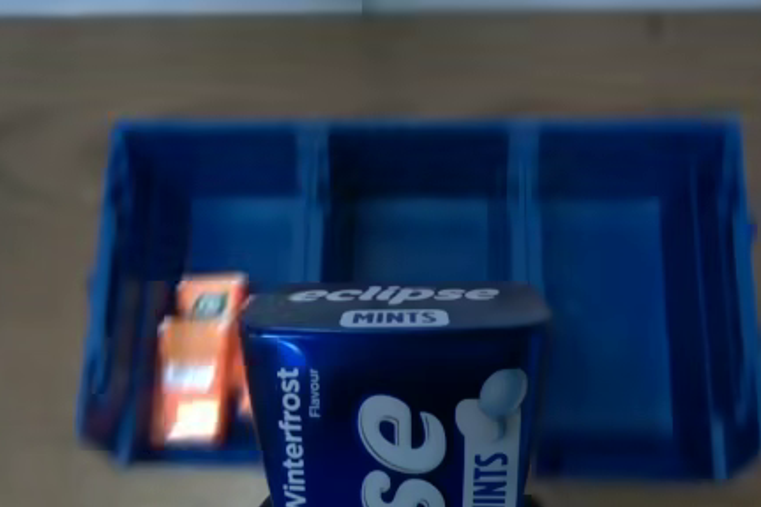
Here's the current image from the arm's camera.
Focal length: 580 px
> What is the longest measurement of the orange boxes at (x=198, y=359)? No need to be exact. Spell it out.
six centimetres
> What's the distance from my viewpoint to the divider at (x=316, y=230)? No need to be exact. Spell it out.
twenty-six centimetres
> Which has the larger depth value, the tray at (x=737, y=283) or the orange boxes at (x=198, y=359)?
the orange boxes
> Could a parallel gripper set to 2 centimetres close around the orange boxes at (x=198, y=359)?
nope
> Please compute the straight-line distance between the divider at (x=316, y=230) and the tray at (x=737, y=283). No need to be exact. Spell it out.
nineteen centimetres
